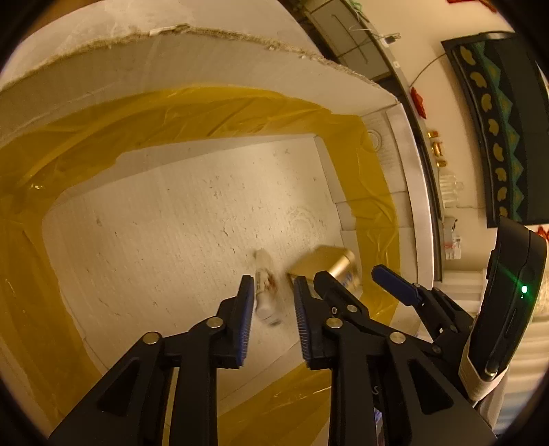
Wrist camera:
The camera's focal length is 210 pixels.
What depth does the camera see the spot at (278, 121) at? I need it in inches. 5.7 in.
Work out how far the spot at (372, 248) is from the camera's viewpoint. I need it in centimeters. 23.8 cm.
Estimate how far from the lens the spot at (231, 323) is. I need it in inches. 3.0 in.
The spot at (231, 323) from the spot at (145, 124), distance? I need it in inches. 3.6 in.
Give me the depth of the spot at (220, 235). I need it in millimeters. 169 mm.
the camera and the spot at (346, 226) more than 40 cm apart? No.
